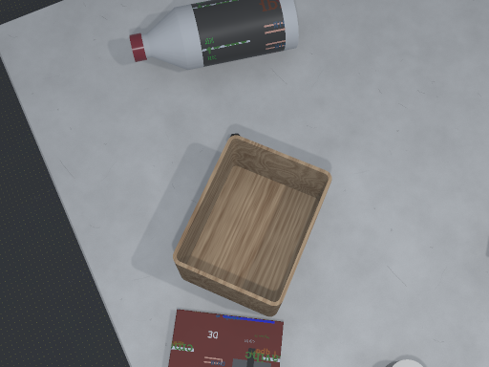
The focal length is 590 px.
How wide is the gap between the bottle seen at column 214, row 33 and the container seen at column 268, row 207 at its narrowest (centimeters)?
11.2
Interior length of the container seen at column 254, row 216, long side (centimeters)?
13.2
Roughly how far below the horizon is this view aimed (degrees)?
70
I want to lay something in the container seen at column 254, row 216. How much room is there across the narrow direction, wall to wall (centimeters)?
10.1
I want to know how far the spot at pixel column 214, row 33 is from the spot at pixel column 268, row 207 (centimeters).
19.4
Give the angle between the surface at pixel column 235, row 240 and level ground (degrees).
0
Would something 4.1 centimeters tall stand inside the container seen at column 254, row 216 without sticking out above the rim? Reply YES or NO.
YES.
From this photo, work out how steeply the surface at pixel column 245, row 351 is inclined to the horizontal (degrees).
0
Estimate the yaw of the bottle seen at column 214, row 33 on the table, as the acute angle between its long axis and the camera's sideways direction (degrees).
14
